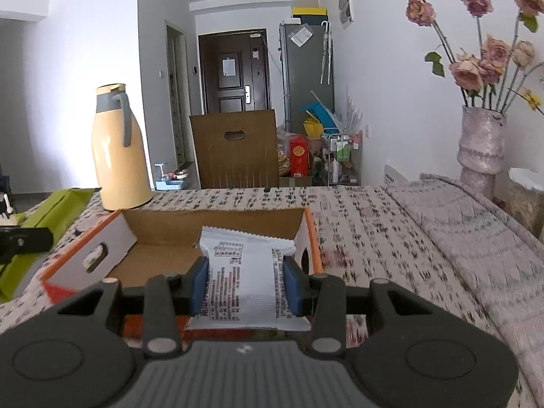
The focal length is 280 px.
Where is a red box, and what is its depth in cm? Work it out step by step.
Pixel: (297, 143)
Opposite edges: (298, 134), (299, 176)
Apparent span = √((299 − 298)² + (176 − 134)²) = 42 px
True span ≈ 29.9 cm
Distance from the camera = focal length × true span / apparent span = 280 × 29.9 / 42 = 199.3 cm
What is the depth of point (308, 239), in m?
0.353
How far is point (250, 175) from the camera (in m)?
1.287
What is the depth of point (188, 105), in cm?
376.5
